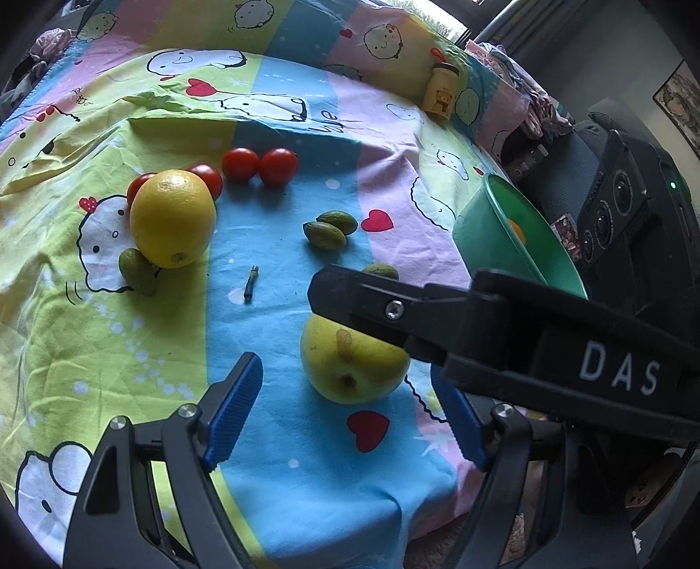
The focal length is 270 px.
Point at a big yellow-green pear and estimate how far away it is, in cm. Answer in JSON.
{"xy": [350, 363], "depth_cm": 10.5}
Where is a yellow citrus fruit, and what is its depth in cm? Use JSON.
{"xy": [173, 219], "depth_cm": 10.5}
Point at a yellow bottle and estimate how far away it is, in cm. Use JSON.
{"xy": [442, 90], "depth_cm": 43.9}
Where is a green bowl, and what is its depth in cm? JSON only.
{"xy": [481, 237], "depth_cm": 20.0}
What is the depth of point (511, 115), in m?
0.550
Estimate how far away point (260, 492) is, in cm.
9.3
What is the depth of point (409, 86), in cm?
46.5
